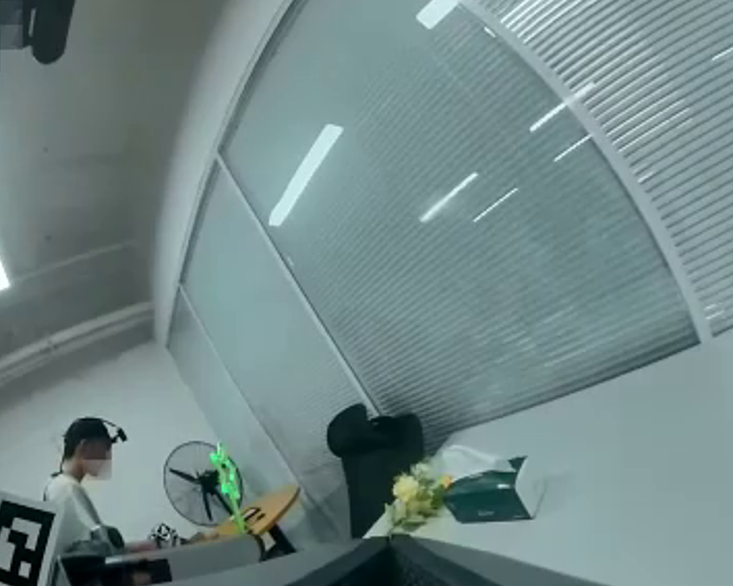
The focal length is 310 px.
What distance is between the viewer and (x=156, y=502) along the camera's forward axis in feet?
6.706

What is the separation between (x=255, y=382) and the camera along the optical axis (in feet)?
5.830

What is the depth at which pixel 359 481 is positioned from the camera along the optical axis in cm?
100.3

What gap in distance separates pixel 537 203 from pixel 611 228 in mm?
181

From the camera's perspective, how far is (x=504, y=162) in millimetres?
742

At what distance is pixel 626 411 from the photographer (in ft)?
1.521

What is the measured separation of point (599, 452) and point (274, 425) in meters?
1.761

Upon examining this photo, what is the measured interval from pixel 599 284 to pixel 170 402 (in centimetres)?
325.2

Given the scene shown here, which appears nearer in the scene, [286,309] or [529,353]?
[529,353]

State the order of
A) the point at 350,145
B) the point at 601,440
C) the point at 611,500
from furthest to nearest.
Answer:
the point at 350,145 > the point at 601,440 > the point at 611,500

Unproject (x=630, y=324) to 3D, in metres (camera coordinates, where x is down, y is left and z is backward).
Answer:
(0.037, -0.613, -0.600)

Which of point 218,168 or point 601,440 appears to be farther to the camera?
point 218,168

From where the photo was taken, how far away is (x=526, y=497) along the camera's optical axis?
1.208ft

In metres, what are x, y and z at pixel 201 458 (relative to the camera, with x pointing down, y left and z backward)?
(1.310, 1.428, -2.234)

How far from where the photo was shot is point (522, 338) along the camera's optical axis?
0.781m

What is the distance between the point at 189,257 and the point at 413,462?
6.104 feet

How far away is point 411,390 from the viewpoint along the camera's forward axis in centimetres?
105.5

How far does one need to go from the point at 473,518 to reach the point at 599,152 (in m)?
0.806

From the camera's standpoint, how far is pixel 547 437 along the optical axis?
559 mm

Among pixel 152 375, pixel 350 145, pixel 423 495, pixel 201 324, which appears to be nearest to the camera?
pixel 423 495

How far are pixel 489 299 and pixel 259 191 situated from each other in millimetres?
1050

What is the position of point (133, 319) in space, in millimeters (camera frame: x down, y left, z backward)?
(142, 2251, -2717)

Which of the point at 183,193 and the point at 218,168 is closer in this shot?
the point at 218,168
